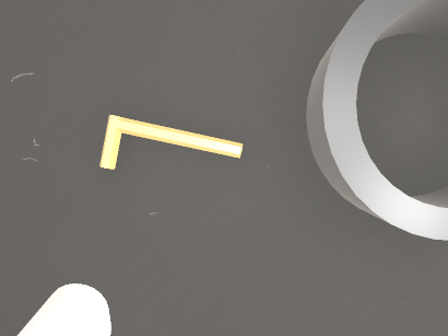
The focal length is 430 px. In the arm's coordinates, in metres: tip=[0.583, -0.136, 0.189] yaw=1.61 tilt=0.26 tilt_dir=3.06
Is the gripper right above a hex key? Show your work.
Hex key: at (160, 135)
Spot straight below the gripper: (271, 232)
Gap right in the image: about -0.048 m
Gap up in the image: about 0.045 m
Image right, in the arm's axes = (cos(yaw), sin(yaw)) = (cos(1.61), sin(1.61)) = (-0.039, 0.999)
Image up, in the arm's axes = (-sin(yaw), cos(yaw)) = (-0.999, -0.039)
Move = gap right * image right + gap up * image up = -0.048 * (-0.039, 0.999) + 0.045 * (-0.999, -0.039) = (-0.043, -0.050) m
Target = tip + move = (0.583, -0.136) + (-0.043, -0.050) = (0.540, -0.186) m
Distance to move = sqrt((-0.043)^2 + (-0.050)^2) = 0.066 m
Lined up (within 0.02 m)? 0.066 >= 0.02, so no
